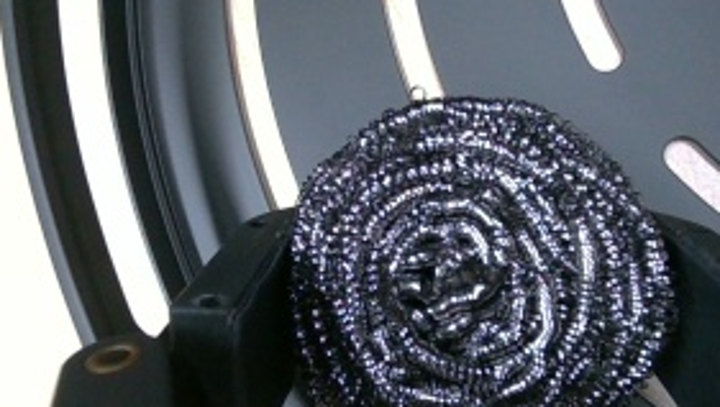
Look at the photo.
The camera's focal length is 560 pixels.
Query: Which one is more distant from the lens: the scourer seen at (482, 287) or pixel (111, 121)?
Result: pixel (111, 121)
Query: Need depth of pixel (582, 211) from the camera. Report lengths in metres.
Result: 0.066
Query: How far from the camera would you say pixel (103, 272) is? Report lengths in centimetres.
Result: 14.7
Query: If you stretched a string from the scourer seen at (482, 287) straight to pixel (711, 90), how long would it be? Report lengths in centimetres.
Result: 8.6
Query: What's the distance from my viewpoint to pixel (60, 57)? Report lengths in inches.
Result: 6.2
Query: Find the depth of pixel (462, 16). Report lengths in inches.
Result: 5.2
